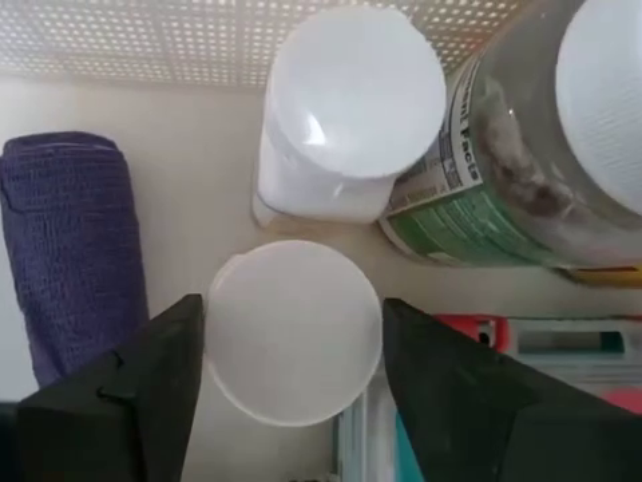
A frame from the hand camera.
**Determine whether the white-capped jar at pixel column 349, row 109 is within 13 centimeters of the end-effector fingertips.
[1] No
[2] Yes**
2

